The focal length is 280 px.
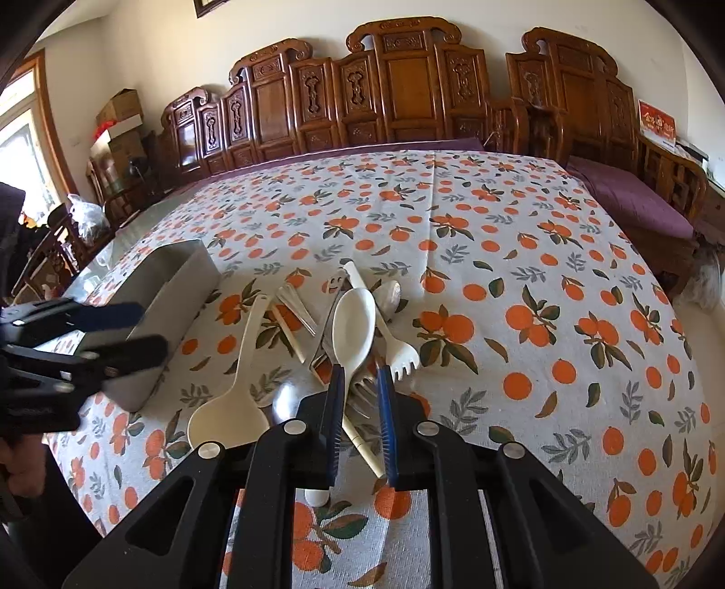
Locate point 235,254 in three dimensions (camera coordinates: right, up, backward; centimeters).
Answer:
(-17.1, 7.0, -35.0)

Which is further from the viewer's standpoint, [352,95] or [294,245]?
[352,95]

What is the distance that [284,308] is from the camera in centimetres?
25.6

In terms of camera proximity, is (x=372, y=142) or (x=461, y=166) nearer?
(x=461, y=166)

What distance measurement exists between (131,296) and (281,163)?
108.3 cm

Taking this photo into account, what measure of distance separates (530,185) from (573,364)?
35.6cm

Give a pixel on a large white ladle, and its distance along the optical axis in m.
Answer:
[236, 408], 0.173 m

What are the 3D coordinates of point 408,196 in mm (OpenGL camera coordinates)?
(70, 160, -384)

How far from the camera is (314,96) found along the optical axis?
3.487 ft

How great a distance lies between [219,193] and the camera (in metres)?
0.626

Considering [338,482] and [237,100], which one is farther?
[237,100]

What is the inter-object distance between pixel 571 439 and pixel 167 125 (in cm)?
232.9

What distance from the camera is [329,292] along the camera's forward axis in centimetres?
26.0

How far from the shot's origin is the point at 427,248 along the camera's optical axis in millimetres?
286

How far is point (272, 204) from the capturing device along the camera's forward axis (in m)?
0.462

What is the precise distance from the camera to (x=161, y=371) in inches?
8.63

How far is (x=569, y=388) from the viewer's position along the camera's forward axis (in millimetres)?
149
